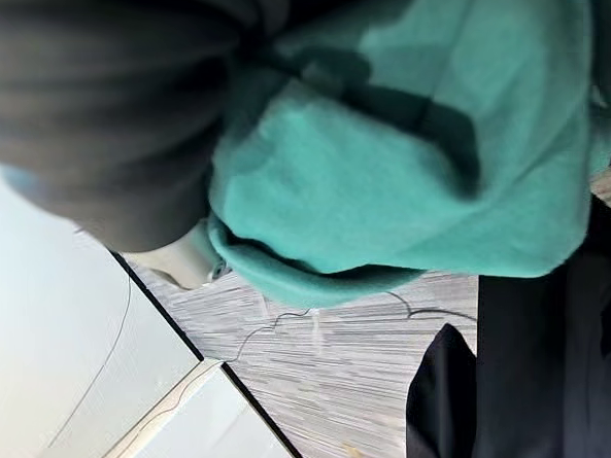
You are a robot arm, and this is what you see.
Input: Guess how far the teal cloth at column 385, row 162 is from the lens.
Output: 8.0 cm.
Input: Guess how far the spot at pixel column 328, row 297 is from the lens.
Output: 11.0 cm.
Input: Guess how far the spot at pixel column 315, row 238 is from the lens.
Output: 9.7 cm.
Input: Guess how far the spot at pixel column 579, row 86 is from the lens.
Output: 7.6 cm.
Input: Guess how far the spot at pixel column 490, row 110 is from the lens.
Output: 7.7 cm.
Input: Guess how far the spot at pixel column 549, row 89 is from the lens.
Output: 7.1 cm.
